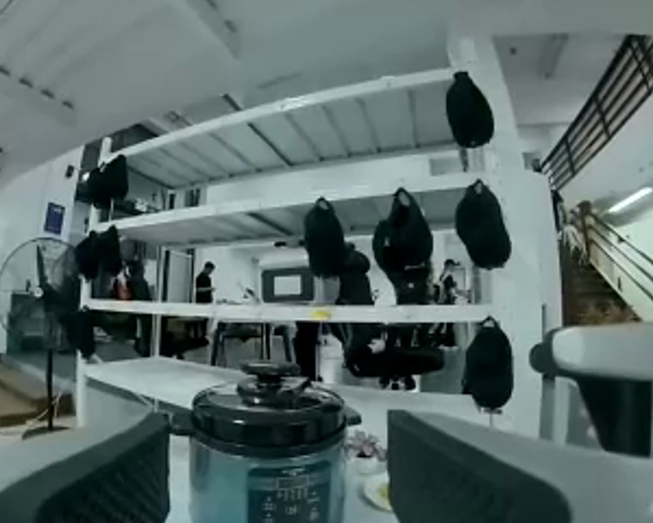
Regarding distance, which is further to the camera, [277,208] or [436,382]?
[436,382]

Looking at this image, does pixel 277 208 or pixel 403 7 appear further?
pixel 403 7

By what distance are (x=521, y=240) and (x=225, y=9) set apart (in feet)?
7.24

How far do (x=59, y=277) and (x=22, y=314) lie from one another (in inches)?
15.76

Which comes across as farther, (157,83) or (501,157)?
(157,83)

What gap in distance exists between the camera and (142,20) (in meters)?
1.73

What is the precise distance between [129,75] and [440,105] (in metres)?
2.52

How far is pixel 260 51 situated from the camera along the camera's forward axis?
2124mm

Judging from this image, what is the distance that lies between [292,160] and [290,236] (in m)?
0.45

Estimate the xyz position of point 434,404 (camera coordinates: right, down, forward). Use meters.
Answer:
(0.471, 0.612, 1.342)

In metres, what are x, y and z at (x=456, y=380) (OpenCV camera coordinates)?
(0.804, 0.728, 1.926)

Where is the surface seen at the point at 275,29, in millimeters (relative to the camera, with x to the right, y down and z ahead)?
(-327, -1629, 1991)

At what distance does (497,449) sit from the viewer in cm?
6.2

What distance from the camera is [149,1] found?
1.58 metres

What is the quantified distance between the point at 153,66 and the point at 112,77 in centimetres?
44.1

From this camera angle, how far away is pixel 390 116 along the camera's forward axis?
1399 millimetres

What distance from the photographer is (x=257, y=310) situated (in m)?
1.19

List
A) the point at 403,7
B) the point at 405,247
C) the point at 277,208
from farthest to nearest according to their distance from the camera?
the point at 403,7 → the point at 277,208 → the point at 405,247

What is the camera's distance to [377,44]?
1.93m

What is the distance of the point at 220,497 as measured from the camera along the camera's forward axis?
364 millimetres

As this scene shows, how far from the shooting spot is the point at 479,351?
0.89 meters

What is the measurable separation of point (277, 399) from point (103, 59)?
292.9 centimetres

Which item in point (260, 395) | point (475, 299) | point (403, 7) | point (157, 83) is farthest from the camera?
point (157, 83)
